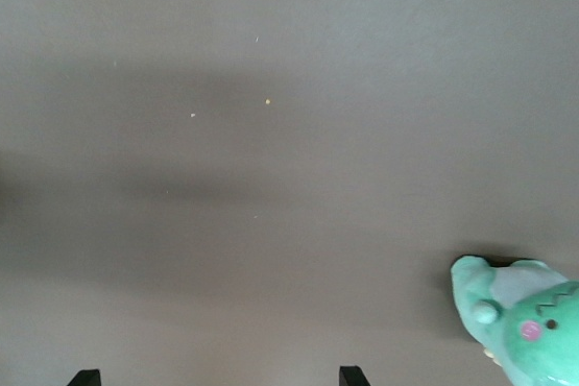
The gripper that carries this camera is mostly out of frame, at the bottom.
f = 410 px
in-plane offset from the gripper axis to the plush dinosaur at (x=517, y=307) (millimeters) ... right 259, down 36
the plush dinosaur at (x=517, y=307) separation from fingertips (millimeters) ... 327
